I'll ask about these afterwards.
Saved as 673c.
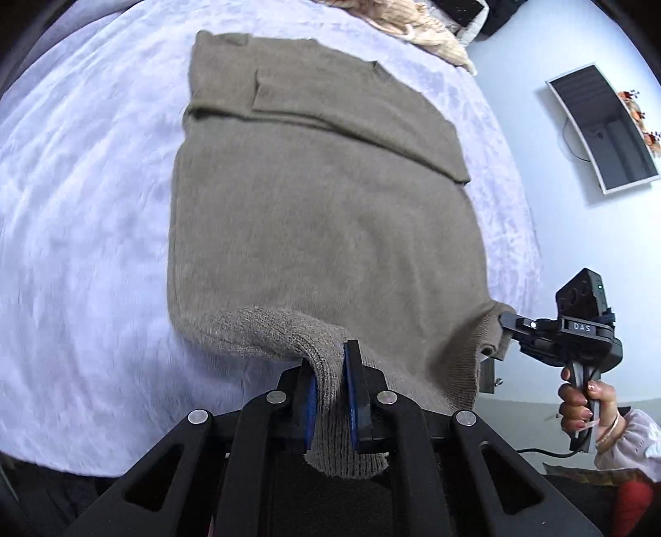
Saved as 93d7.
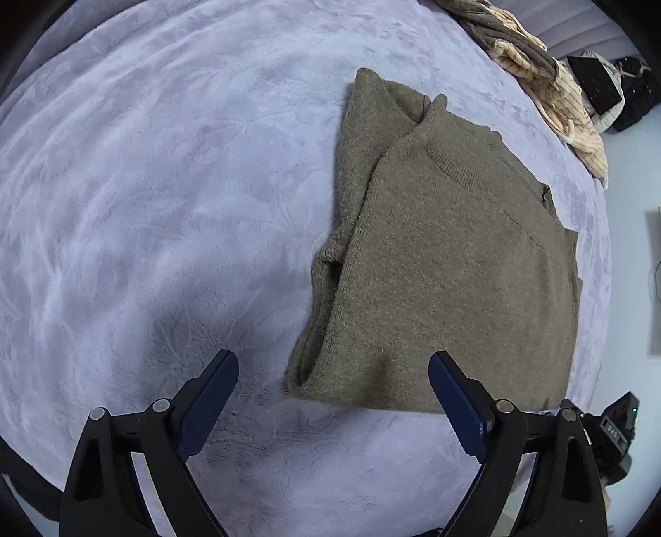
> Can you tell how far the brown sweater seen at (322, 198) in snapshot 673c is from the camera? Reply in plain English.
Roughly 22.0 centimetres from the viewpoint.
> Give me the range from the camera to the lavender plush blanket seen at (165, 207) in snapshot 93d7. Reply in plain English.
It's about 12.5 centimetres away.
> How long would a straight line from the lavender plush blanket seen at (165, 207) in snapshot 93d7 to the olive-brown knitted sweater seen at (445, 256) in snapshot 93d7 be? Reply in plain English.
Estimated: 19.7 centimetres.
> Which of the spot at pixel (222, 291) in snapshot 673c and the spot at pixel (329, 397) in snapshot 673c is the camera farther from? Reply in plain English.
That's the spot at pixel (222, 291) in snapshot 673c.
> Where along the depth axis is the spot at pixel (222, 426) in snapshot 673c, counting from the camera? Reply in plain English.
About 6.2 centimetres from the camera.
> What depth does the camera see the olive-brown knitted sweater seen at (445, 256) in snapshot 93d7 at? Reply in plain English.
Close to 18.2 centimetres.
